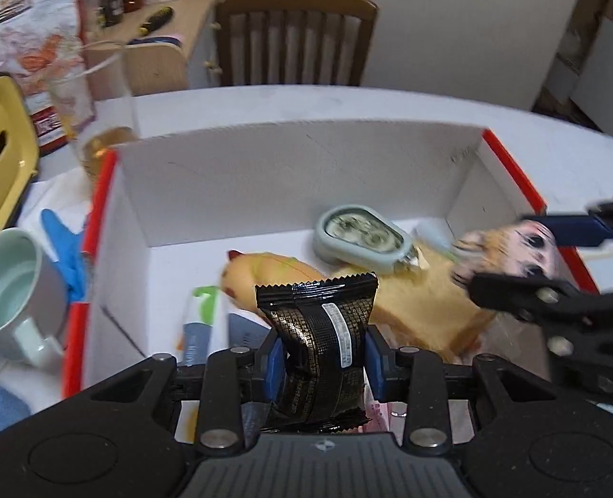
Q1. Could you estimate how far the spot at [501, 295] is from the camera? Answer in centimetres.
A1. roughly 13.7 centimetres

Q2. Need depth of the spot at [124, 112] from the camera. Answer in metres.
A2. roughly 0.255 metres

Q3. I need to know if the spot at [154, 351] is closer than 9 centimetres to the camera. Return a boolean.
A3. false

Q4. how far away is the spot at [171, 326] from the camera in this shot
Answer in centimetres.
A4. roughly 24.5 centimetres

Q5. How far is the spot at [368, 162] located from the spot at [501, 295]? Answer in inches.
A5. roughly 6.1 inches

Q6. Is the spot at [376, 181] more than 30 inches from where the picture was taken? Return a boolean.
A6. false

